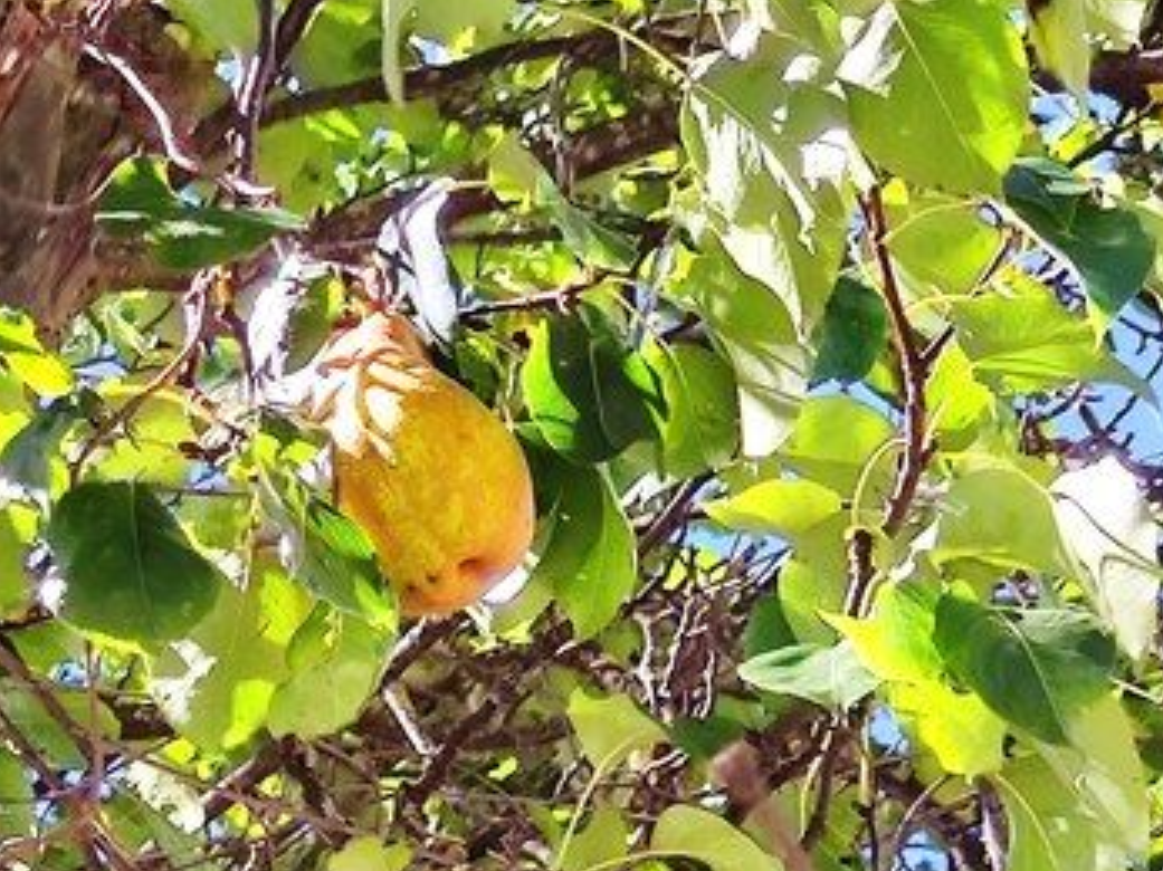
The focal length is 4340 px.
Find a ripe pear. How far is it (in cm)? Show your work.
Position in the image: (420, 467)
Opposite edges: (346, 329), (487, 591)
Apparent size = √((487 - 346)² + (591 - 329)²) = 298 px
Physical size ≈ 9.4 cm
Depth = focal length × physical size / apparent size = 4340 × 9.4 / 298 = 136.9 cm
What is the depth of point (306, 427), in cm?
139.1
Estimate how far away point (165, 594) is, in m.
1.317
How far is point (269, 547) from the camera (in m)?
1.386
